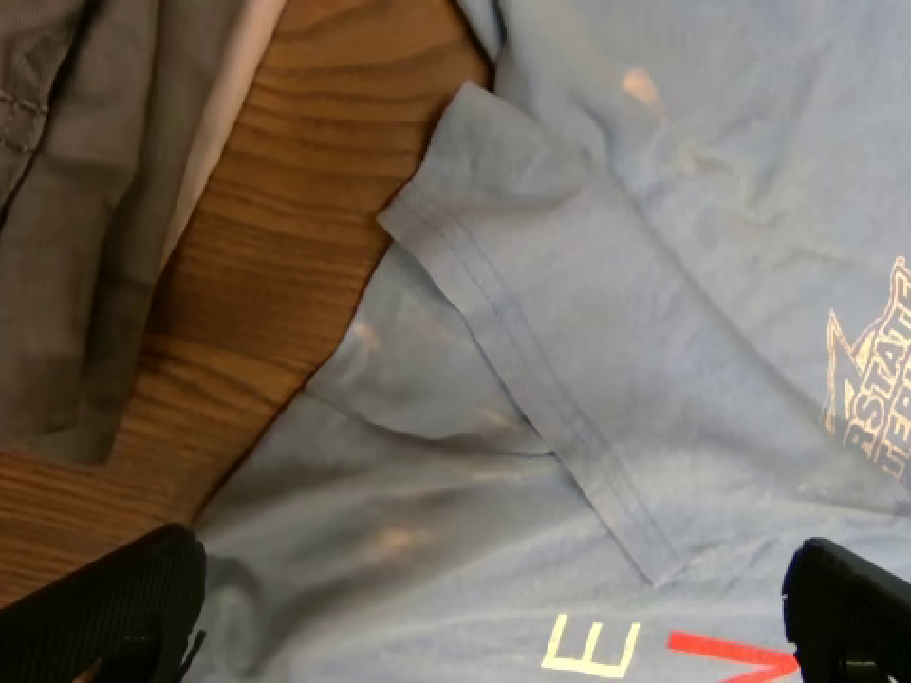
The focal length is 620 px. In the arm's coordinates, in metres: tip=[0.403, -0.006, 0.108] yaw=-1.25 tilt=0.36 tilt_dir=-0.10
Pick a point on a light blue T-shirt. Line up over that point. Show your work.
Light blue T-shirt: at (722, 342)
Where the gripper would land: (445, 399)
Gap right in the image ≈ 0.098 m
Gap up in the image ≈ 0.018 m
Image right, in the arm's axes = (cos(yaw), sin(yaw)) = (cos(-1.25), sin(-1.25)) = (0.315, -0.949)
Image up, in the arm's axes = (-sin(yaw), cos(yaw)) = (0.949, 0.315)
Move = gap right × image right + gap up × image up = 0.098 × (0.315, -0.949) + 0.018 × (0.949, 0.315) = (0.048, -0.087) m
Target = tip + move = (0.403, -0.006) + (0.048, -0.087) = (0.451, -0.093) m
Length of the move = √(0.048² + (-0.087)²) = 0.099 m
Lined up already (within 0.02 m)? 0.099 ≥ 0.02, so no
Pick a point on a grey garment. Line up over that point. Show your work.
Grey garment: at (31, 367)
Where the gripper would land: (445, 399)
Gap right in the image ≈ -0.092 m
Gap up in the image ≈ 0.023 m
Image right, in the arm's axes = (cos(yaw), sin(yaw)) = (cos(-1.25), sin(-1.25)) = (0.315, -0.949)
Image up, in the arm's axes = (-sin(yaw), cos(yaw)) = (0.949, 0.315)
Move = gap right × image right + gap up × image up = -0.092 × (0.315, -0.949) + 0.023 × (0.949, 0.315) = (-0.007, 0.095) m
Target = tip + move = (0.403, -0.006) + (-0.007, 0.095) = (0.396, 0.089) m
Length of the move = √((-0.007)² + 0.095²) = 0.095 m
Lined up already (within 0.02 m)? 0.095 ≥ 0.02, so no
